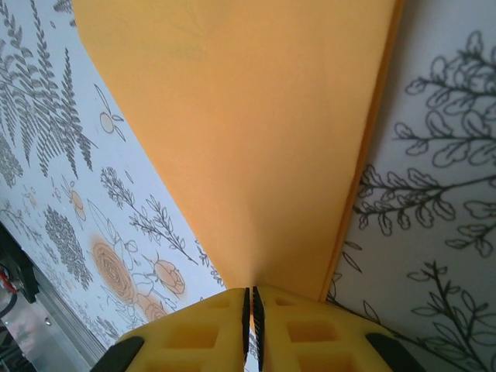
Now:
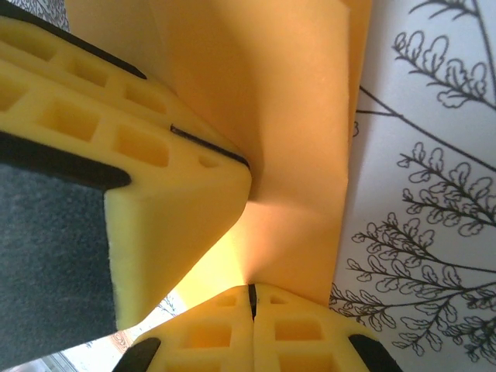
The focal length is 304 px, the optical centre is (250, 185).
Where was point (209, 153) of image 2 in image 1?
moved
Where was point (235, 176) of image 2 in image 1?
moved
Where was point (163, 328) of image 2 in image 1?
on the gripper
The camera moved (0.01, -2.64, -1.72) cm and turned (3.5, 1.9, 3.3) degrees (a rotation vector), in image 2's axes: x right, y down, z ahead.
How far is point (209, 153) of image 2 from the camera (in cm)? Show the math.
Match in image 1: it moved, so can't triangulate
Estimated depth ≈ 6.6 cm
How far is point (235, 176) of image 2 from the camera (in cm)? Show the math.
Match in image 1: it moved, so can't triangulate
Estimated depth ≈ 6.6 cm
